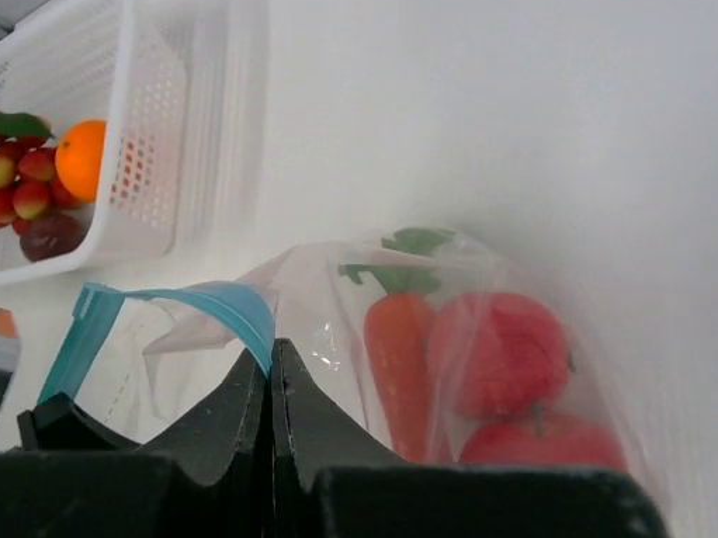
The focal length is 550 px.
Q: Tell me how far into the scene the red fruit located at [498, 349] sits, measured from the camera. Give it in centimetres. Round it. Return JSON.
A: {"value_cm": 27}
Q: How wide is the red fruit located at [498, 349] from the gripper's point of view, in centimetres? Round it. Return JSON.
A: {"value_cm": 7}
